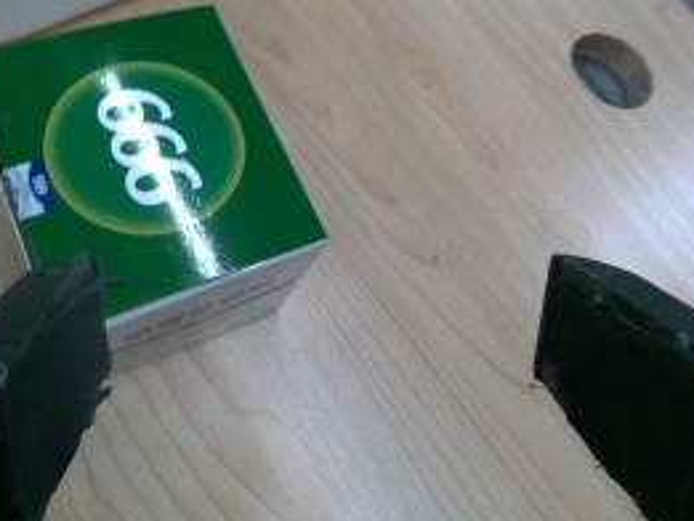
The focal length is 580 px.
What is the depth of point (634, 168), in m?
0.290
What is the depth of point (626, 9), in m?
0.332
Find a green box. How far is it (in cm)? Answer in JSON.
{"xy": [150, 176], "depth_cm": 15.5}
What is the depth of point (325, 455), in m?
0.212
